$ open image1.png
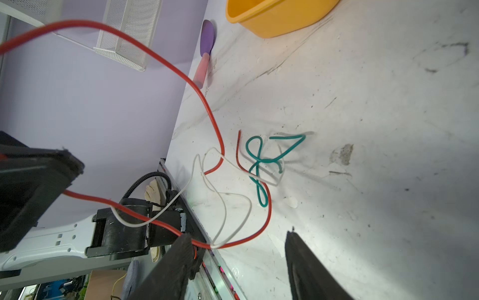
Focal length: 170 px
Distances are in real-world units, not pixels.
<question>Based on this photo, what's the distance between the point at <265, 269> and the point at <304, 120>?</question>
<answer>6.4 in</answer>
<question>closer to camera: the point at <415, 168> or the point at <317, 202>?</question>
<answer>The point at <415, 168></answer>
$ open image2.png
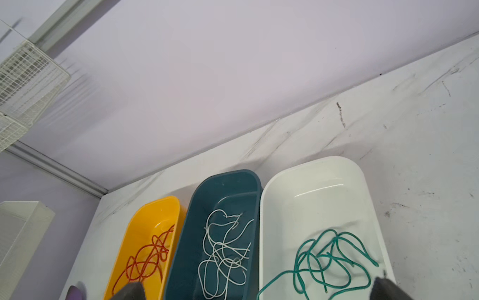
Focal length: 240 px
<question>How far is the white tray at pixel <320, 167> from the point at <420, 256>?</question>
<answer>6.6 in</answer>
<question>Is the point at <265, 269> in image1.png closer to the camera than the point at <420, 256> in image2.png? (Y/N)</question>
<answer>Y</answer>
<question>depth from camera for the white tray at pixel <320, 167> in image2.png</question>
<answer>14.9 in</answer>
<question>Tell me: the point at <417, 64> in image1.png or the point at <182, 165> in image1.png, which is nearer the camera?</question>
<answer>The point at <417, 64> in image1.png</answer>
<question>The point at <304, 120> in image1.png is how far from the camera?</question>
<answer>7.4 in</answer>
